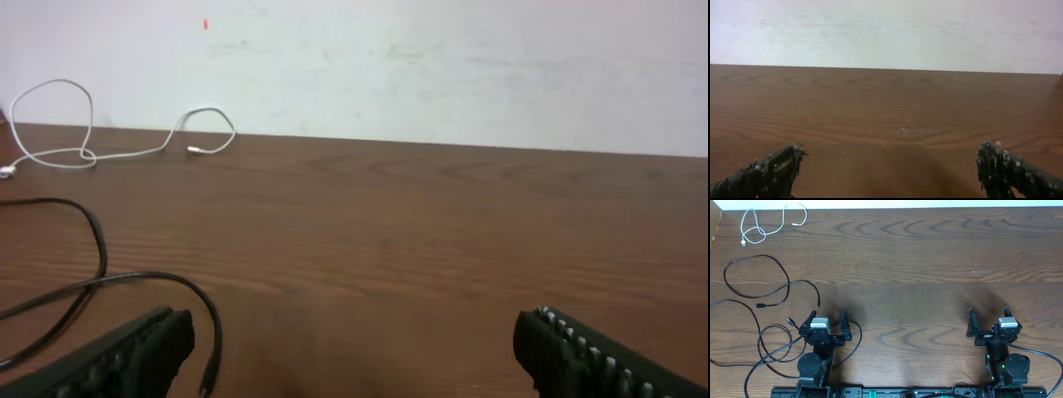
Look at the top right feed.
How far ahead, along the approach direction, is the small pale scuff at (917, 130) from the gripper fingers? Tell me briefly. Looks like 9.0in.
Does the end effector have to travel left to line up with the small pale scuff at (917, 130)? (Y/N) N.
